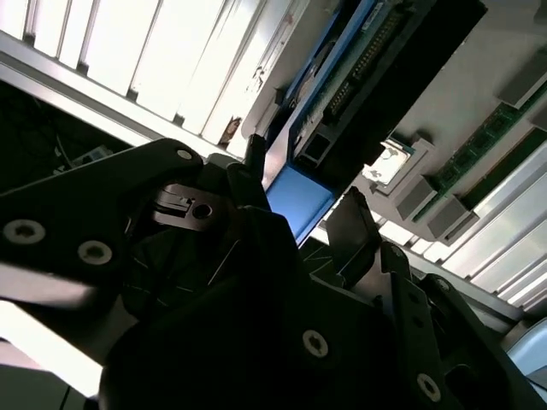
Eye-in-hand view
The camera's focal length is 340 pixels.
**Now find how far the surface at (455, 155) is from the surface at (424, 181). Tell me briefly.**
About 3.1cm, straight-line.

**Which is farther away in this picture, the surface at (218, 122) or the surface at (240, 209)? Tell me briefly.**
the surface at (218, 122)

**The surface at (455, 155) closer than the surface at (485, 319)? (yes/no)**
yes

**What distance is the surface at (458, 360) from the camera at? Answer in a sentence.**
It's roughly 9.6cm from the lens.

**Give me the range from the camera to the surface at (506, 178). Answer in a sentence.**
It's roughly 26.6cm from the lens.

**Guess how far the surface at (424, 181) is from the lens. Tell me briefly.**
Roughly 27.1cm from the viewpoint.

